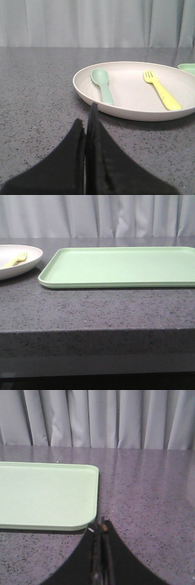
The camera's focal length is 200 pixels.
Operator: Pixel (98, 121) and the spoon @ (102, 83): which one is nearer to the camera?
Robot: pixel (98, 121)
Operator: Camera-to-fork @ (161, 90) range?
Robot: approx. 14.0in
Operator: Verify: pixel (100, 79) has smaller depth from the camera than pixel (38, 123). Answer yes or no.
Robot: no
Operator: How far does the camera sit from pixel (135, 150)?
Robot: approx. 9.3in
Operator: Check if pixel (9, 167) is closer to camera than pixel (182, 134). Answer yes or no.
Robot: yes
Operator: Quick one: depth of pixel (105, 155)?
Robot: approx. 3.2in
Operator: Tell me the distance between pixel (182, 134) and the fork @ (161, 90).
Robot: approx. 4.3in
